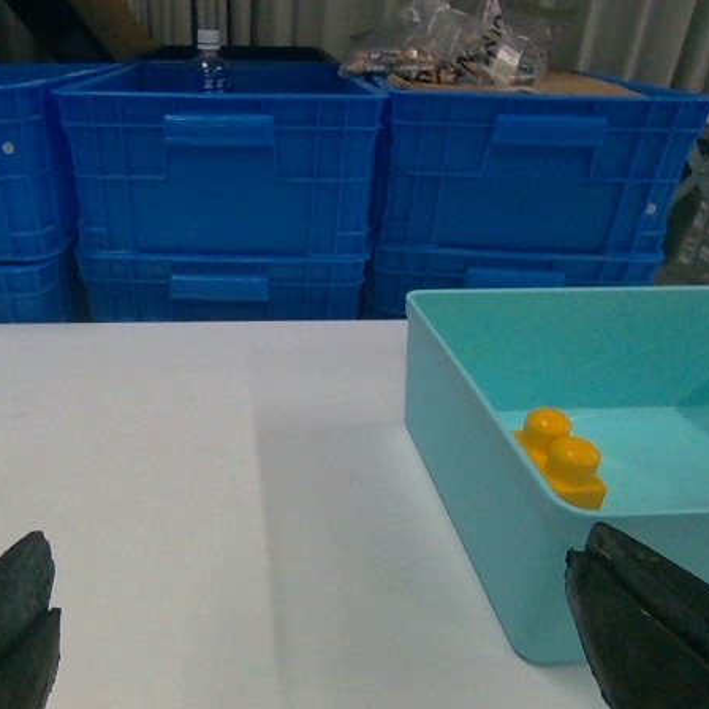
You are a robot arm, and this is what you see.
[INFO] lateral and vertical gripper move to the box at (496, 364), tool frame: 16.5 centimetres to the right, then 15.0 centimetres down.
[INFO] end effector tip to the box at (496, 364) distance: 40.7 centimetres.
